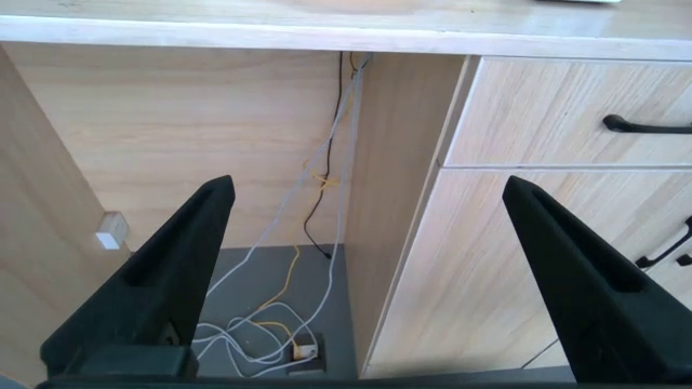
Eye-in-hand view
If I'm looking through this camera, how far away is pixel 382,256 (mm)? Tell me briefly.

The camera sees pixel 382,256 at a depth of 684 mm.

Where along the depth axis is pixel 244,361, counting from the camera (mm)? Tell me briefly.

The range from the camera to pixel 244,361 is 1012 mm.

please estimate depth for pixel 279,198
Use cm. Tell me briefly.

The estimated depth of pixel 279,198 from the camera is 107.8 cm.

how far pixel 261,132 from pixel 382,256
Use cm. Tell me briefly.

distance from pixel 261,132 to pixel 382,256 is roughly 45.0 cm

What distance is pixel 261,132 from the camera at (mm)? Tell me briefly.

Pixel 261,132 is at a depth of 896 mm.

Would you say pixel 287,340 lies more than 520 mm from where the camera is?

yes

